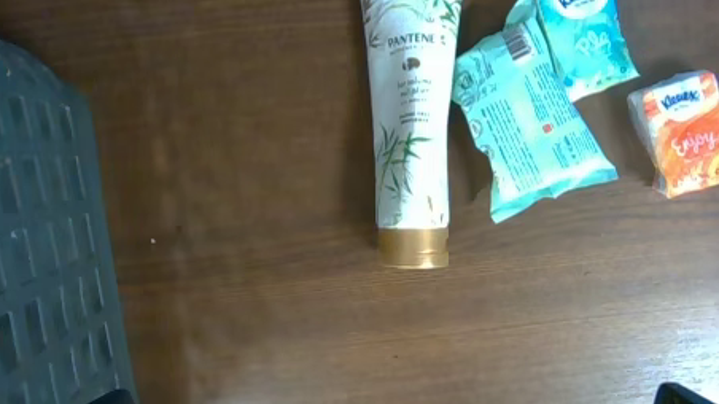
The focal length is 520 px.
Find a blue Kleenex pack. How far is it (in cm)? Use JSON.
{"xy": [589, 34], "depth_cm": 32.3}
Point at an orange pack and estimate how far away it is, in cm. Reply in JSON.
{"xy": [689, 134], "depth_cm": 33.8}
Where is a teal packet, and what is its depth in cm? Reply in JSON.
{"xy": [533, 121], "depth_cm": 32.6}
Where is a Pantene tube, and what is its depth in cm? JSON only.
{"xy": [411, 105], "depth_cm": 32.1}
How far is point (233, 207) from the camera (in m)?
0.37
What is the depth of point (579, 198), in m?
0.37
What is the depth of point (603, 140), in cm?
36.8
